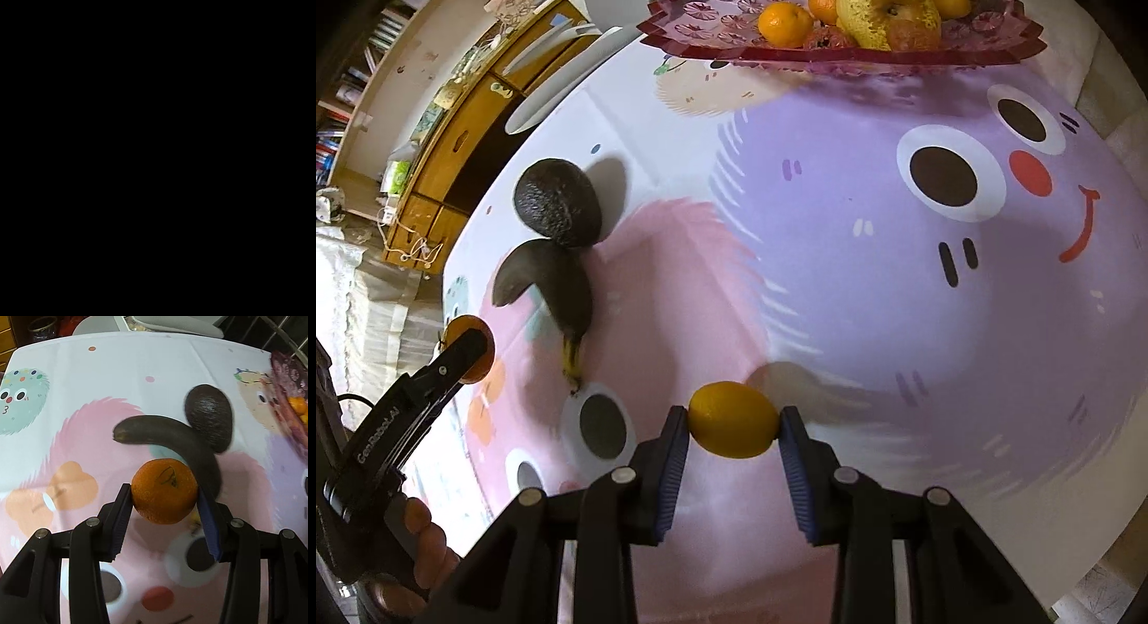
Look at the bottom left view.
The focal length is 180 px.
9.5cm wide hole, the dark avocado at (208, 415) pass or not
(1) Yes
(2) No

1

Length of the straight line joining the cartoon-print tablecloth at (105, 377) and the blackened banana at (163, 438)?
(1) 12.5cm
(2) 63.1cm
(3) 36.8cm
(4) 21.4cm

1

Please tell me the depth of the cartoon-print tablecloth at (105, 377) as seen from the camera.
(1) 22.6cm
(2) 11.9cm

1

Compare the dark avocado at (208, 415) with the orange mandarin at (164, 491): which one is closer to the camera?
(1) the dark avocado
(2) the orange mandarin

2

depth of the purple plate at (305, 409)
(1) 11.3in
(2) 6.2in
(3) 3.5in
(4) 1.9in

1

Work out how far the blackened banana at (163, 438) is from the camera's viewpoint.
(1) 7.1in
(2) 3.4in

1

